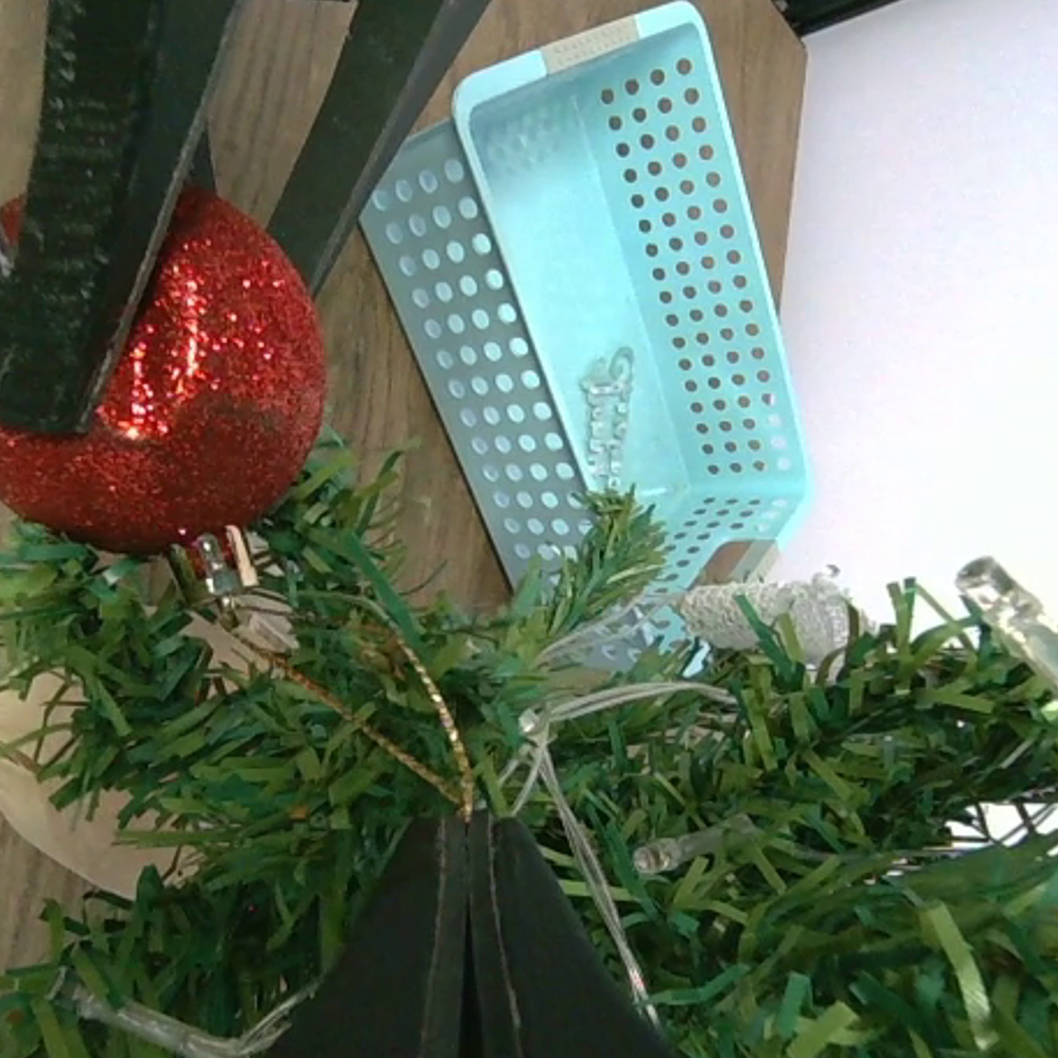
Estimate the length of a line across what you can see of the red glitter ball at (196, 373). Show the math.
True size ~ 4.5 cm
Edges: (24, 515), (304, 286)
Size in the image = sqrt((304 - 24)**2 + (515 - 286)**2) = 362 px
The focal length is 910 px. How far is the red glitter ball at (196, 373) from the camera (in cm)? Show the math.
Depth = focal length * true size / size in the image = 910 * 4.5 / 362 = 11.3 cm
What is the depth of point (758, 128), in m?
0.69
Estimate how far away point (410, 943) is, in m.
0.07
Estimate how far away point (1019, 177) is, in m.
0.64
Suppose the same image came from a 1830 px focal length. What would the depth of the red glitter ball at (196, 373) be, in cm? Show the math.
Depth = focal length * true size / size in the image = 1830 * 4.5 / 362 = 22.7 cm
